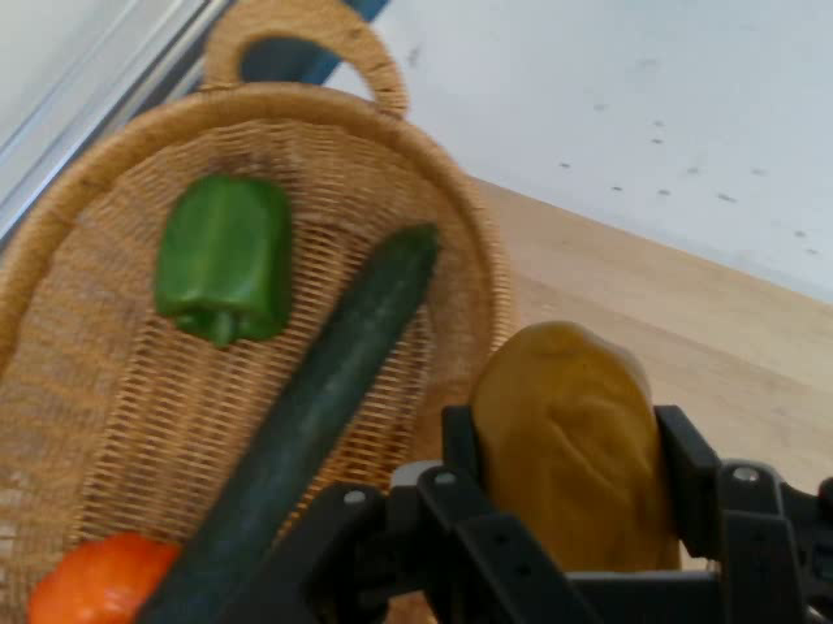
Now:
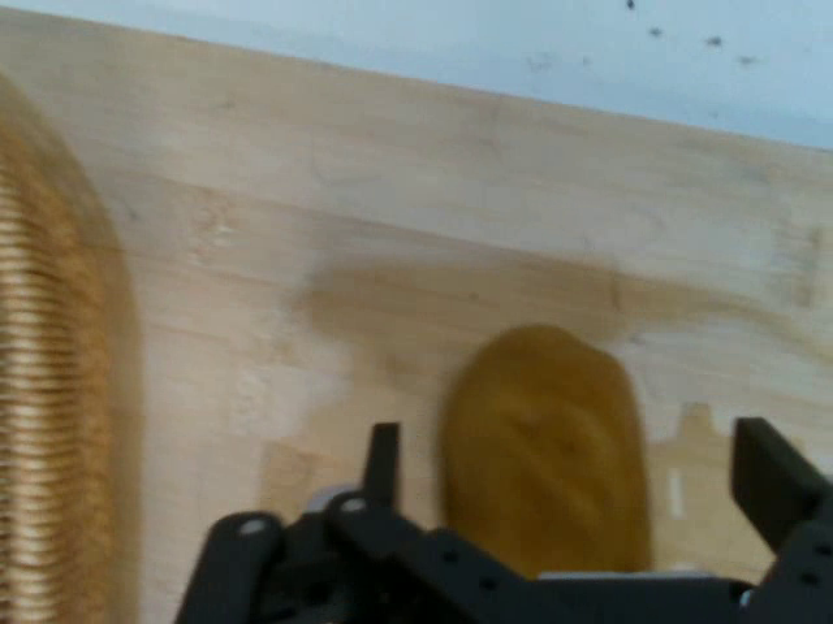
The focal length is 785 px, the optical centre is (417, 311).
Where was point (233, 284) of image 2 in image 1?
hidden
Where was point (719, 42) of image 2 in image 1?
out of view
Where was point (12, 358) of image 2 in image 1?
[497, 332]
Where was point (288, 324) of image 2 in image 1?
hidden
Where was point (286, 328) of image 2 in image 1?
hidden
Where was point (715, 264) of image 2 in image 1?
out of view
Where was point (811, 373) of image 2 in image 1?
out of view
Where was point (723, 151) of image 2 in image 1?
out of view
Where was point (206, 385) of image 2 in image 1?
hidden
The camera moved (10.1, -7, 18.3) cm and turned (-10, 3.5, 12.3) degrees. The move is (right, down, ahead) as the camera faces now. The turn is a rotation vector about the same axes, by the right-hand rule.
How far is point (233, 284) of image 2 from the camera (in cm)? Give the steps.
Same point in image 1: hidden, so can't triangulate
Depth: about 25.1 cm
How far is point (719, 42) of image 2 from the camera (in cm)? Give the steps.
Same point in image 1: out of view, so can't triangulate
Depth: about 24.2 cm
